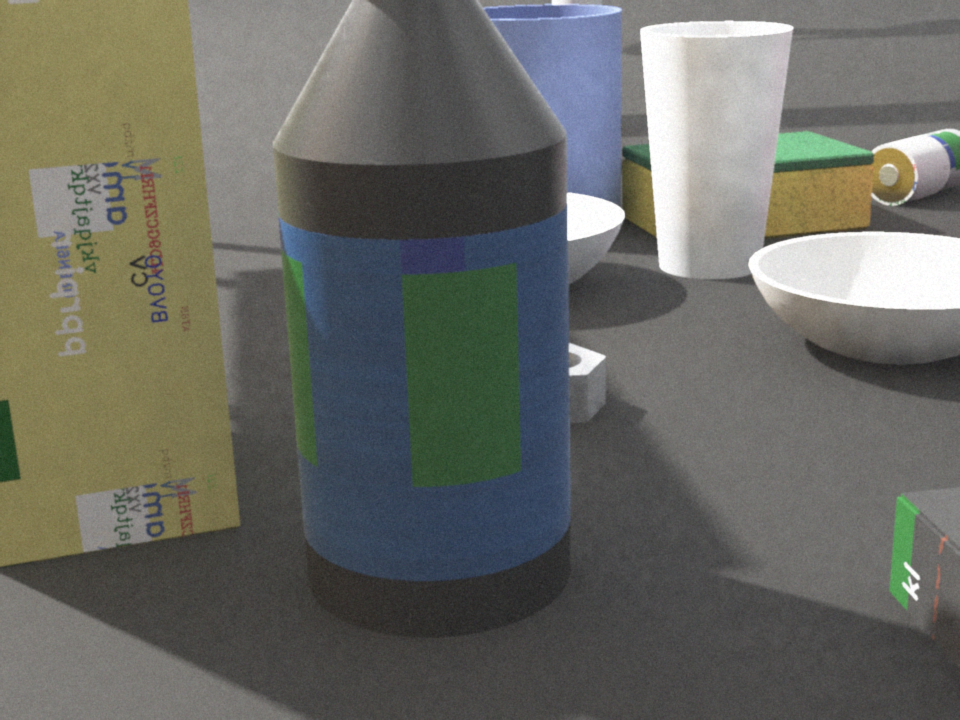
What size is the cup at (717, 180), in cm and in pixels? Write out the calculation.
True size ≈ 11.9 cm
Edge pixels: (717, 22), (717, 278)
Size in the image = 278 - 22 = 256 px
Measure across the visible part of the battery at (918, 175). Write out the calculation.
True size ≈ 3.2 cm
Edge pixels: (909, 138), (924, 196)
Size in the image = sqrt((924 - 909)^2 + (196 - 138)^2) = 60 px
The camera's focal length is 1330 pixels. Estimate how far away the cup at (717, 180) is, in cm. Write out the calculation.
Depth = focal length * true size / size in the image = 1330 * 11.9 / 256 = 61.8 cm
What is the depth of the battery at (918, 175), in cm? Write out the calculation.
Depth = focal length * true size / size in the image = 1330 * 3.2 / 60 = 70.9 cm
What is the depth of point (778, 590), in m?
0.329
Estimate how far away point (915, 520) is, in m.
0.310
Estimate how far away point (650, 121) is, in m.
0.588
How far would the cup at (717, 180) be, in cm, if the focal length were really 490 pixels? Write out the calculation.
Depth = focal length * true size / size in the image = 490 * 11.9 / 256 = 22.8 cm
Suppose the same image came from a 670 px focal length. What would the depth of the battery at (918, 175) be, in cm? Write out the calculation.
Depth = focal length * true size / size in the image = 670 * 3.2 / 60 = 35.7 cm
